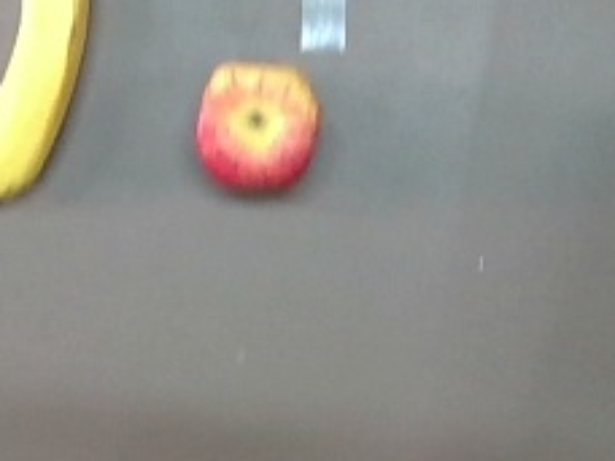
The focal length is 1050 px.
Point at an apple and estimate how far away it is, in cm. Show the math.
Location: (257, 133)
Edge pixels: (258, 63), (258, 192)
Size in pixels = 192 - 63 = 129 px
Physical size: about 6.5 cm
Depth = focal length * physical size / size in pixels = 1050 * 6.5 / 129 = 52.9 cm
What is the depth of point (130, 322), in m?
0.60
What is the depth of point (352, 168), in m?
0.58
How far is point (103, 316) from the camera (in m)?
0.60
